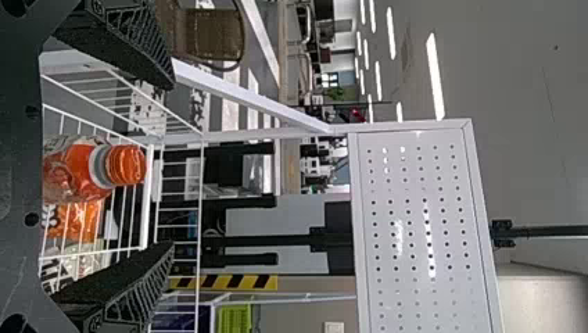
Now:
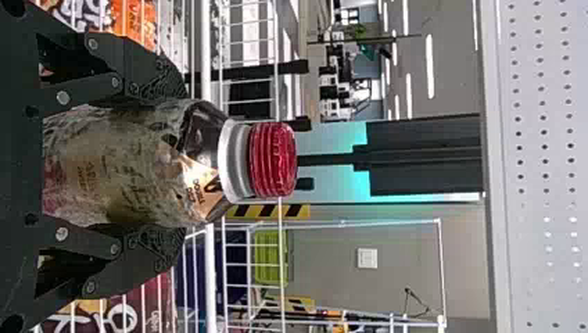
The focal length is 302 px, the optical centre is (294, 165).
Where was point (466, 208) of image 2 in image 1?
hidden
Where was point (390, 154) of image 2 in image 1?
[343, 237]
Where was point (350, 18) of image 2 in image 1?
[330, 81]
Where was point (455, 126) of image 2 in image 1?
hidden
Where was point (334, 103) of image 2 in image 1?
[314, 161]
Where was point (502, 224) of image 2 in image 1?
out of view
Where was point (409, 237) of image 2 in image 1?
hidden
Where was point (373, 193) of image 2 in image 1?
[331, 272]
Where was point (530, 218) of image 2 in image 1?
out of view
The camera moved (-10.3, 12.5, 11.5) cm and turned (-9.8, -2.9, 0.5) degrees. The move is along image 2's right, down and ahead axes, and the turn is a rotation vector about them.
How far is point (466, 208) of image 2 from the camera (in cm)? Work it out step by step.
Same point in image 1: hidden, so can't triangulate
Estimated depth ≈ 185.6 cm
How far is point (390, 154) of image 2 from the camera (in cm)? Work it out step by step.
Same point in image 1: (343, 237)
Lens distortion: small
Corrected for the turn = (343, 237) rotated by (9.8, 2.9, -0.5) degrees = (358, 184)
Parallax in x = 358 - 390 = -32 px
Pixels from centre = 358 - 294 = 64 px
Depth = (focal length * move right - pixels from centre * move ahead) / parallax = (302 * (-10.3) - 64 * 11.5) / (-32) = (-3110.6 - 736) / (-32) = -3846.6 / (-32) = 120.2 cm
